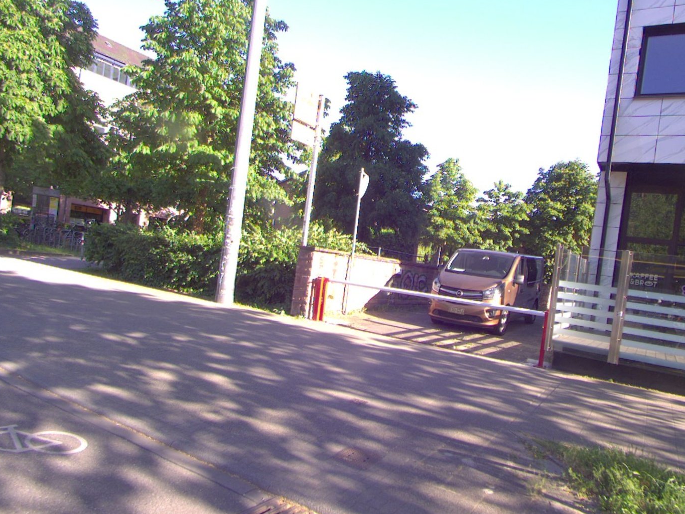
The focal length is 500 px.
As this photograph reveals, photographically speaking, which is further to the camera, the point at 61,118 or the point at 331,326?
the point at 61,118

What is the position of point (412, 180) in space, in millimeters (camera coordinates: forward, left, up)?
(23231, -3332, 3456)

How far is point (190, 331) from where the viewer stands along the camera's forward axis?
846 cm

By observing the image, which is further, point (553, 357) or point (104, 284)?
point (104, 284)

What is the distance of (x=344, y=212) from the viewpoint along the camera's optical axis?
77.9 ft

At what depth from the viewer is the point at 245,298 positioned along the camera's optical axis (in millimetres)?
13111

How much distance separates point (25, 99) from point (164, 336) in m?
21.1

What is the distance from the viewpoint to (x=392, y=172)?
23730 mm

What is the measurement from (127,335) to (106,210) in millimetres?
64138

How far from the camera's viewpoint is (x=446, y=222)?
32309 millimetres

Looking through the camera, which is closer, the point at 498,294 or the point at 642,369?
the point at 642,369

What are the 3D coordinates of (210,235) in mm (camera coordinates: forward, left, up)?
(14148, 3601, 548)

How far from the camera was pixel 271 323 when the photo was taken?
10.2 metres

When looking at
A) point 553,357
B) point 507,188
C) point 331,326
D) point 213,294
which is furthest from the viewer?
point 507,188

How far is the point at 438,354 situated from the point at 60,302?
7.26 meters

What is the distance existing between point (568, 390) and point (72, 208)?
6682 centimetres

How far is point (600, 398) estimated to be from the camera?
21.2 feet

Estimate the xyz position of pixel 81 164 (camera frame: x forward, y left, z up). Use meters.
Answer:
(22.56, 11.03, 3.76)

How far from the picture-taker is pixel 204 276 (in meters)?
13.6

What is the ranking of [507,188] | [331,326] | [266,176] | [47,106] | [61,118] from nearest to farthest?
1. [331,326]
2. [266,176]
3. [47,106]
4. [61,118]
5. [507,188]

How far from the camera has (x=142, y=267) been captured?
15.1m

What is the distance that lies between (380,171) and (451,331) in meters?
13.0

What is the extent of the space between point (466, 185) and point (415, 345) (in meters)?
26.3
